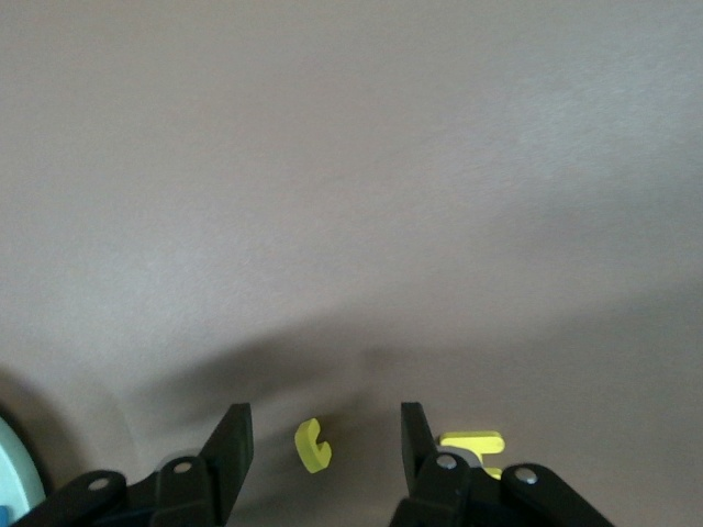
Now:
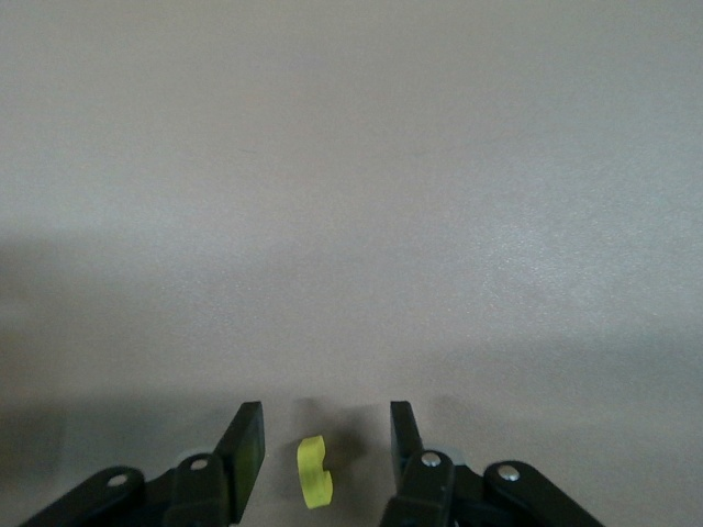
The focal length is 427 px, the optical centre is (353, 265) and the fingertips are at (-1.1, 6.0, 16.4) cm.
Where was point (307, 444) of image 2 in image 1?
[300, 427]
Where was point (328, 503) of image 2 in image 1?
[327, 466]
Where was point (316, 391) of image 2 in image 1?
[311, 376]
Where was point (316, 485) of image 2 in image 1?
[314, 457]
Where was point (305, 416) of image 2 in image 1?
[300, 396]
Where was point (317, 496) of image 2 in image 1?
[316, 464]
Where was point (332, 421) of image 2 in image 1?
[329, 398]
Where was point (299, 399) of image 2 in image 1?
[292, 384]
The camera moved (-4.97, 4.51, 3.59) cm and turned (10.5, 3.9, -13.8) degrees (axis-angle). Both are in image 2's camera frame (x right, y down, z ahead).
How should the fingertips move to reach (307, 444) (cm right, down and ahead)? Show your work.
Same point in image 1: (300, 427)
Lens distortion: small
Corrected for the turn = (300, 427) rotated by (-10.5, -3.9, 13.8) degrees = (213, 503)
Disparity in x = 213 - 307 = -94 px
Pixels from centre = 213 - 353 = -140 px
Depth = (focal length * move right - pixels from centre * move ahead) / disparity = (427 * (-4.97) - (-140) * 3.59) / (-94) = (-2122.19 - (-502.6)) / (-94) = -1619.59 / (-94) = 17.2 cm
Right of the camera = (x - centre x) * depth / focal length = (307 - 353) * 17.2 / 427 = -1.9 cm
Down from the camera = (y - centre y) * depth / focal length = (444 - 265) * 17.2 / 427 = 7.2 cm
From the fingertips = (right, down, depth) - fingertips = (-1.9, 7.2, 17.2) - (-1.1, 6.0, 16.4) = (-0.8, 1.2, 0.8) cm
Between the fingers? maybe
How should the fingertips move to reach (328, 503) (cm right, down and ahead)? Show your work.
Same point in image 1: (327, 466)
Lens distortion: small
Corrected for the turn = (327, 466) rotated by (-10.5, -3.9, 13.8) degrees = (230, 556)
Disparity in x = 230 - 328 = -98 px
Pixels from centre = 230 - 353 = -123 px
Depth = (focal length * move right - pixels from centre * move ahead) / disparity = (427 * (-4.97) - (-123) * 3.59) / (-98) = (-2122.19 - (-441.57)) / (-98) = -1680.62 / (-98) = 17.1 cm
Right of the camera = (x - centre x) * depth / focal length = (328 - 353) * 17.1 / 427 = -1.0 cm
Down from the camera = (y - centre y) * depth / focal length = (503 - 265) * 17.1 / 427 = 9.5 cm
From the fingertips = (right, down, depth) - fingertips = (-1.0, 9.5, 17.1) - (-1.1, 6.0, 16.4) = (0.1, 3.5, 0.7) cm
Between the fingers? no
